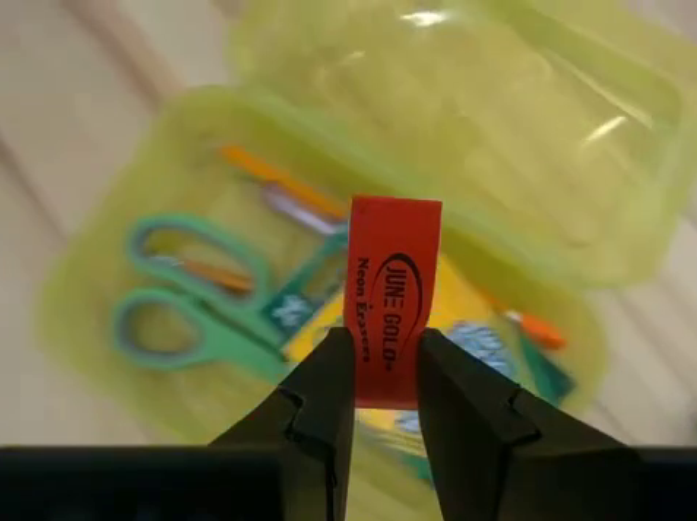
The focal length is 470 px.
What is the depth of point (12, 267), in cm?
24.6
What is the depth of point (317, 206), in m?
0.234
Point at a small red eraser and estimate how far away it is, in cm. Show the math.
Pixel: (390, 292)
Opposite edges: (381, 408), (397, 198)
Size in the image = √((397 - 381)² + (408 - 198)²) = 211 px
Physical size ≈ 4.4 cm
Depth = focal length × physical size / size in the image = 470 × 4.4 / 211 = 9.8 cm
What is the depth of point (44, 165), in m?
0.255
